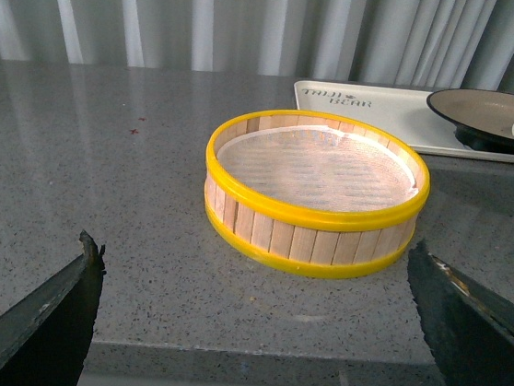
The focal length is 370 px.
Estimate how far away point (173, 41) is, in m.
0.810
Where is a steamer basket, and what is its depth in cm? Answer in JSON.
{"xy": [296, 239], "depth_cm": 29.5}
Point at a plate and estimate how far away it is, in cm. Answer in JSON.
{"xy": [482, 114], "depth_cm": 61.7}
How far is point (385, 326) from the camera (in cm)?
27.4
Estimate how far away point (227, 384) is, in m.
0.262
